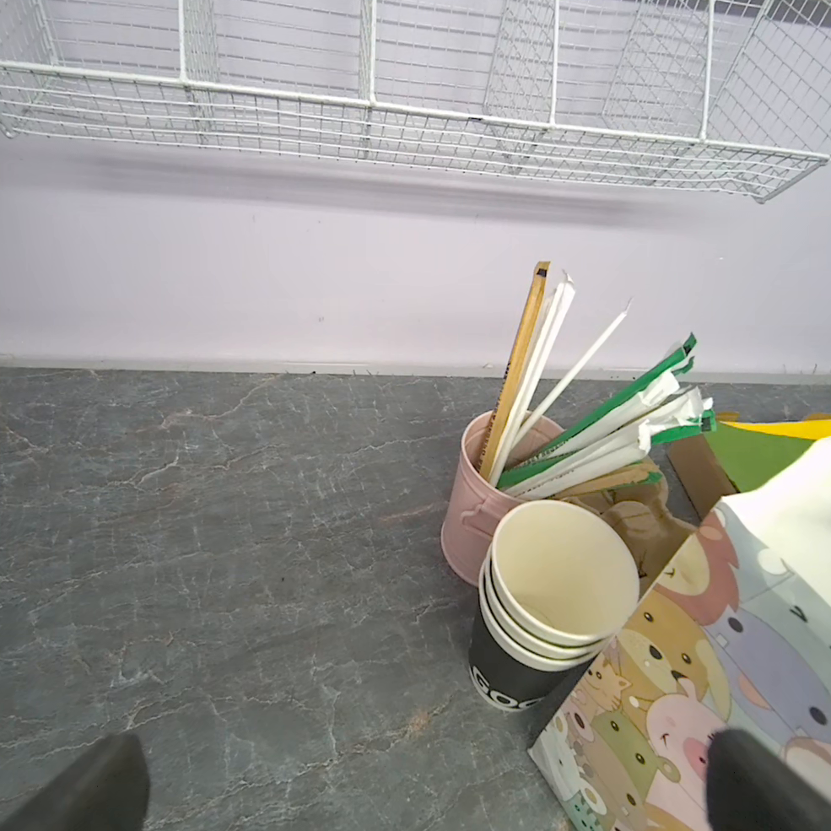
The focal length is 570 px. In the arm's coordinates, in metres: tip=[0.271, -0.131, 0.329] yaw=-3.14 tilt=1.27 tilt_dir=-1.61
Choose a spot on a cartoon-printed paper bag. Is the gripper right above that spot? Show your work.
Cartoon-printed paper bag: pixel (778, 612)
Going straight down, the gripper lands: below the picture
Gap right in the picture ≈ 0.140 m
Gap up in the picture ≈ 0.074 m
Picture right, in the arm's axes = (cos(yaw), sin(yaw)) = (cos(-3.14), sin(-3.14)) = (-1.000, -0.002)
Picture up, in the arm's axes = (-sin(yaw), cos(yaw)) = (0.002, -1.000)
Move = gap right · picture right + gap up · picture up = 0.140 · (-1.000, -0.002) + 0.074 · (0.002, -1.000) = (-0.140, -0.074) m
Target = tip + move = (0.271, -0.131) + (-0.140, -0.074) = (0.131, -0.205) m
Distance to move = √((-0.140)² + (-0.074)²) = 0.158 m
Lined up (within 0.02 m)? 0.158 ≥ 0.02, so no
